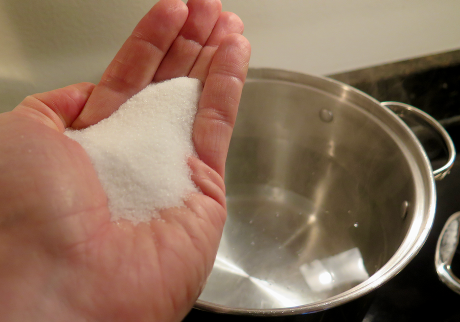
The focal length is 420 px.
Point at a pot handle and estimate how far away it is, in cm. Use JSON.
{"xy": [433, 125], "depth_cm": 35.3}
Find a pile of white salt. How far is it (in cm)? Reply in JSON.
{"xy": [145, 150], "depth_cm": 26.5}
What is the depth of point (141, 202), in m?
0.25
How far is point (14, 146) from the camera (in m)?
0.23
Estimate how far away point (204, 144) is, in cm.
27.6
